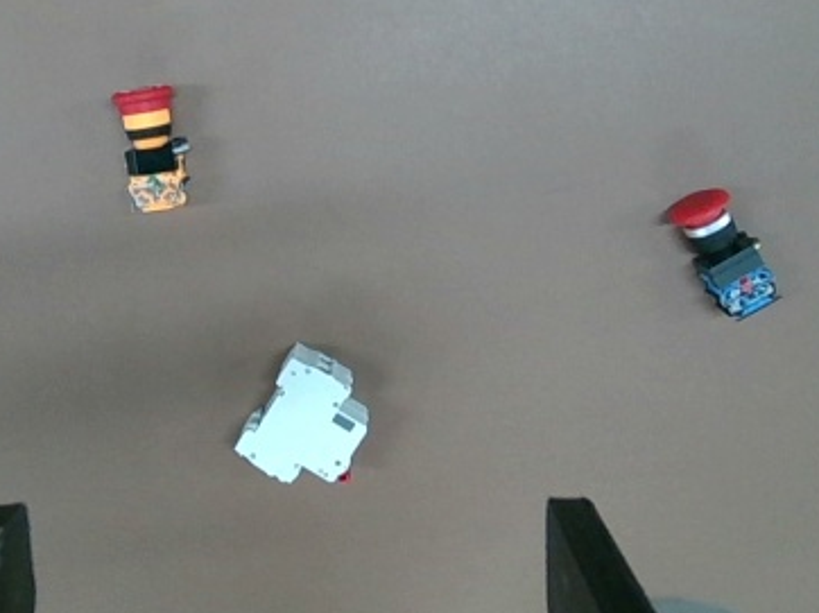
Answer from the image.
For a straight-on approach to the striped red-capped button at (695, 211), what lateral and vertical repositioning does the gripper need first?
22.9 cm to the right / 0.8 cm up
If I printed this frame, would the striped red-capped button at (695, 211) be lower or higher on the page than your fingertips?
higher
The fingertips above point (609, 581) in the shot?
yes
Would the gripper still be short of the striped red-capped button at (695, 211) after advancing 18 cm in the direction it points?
yes
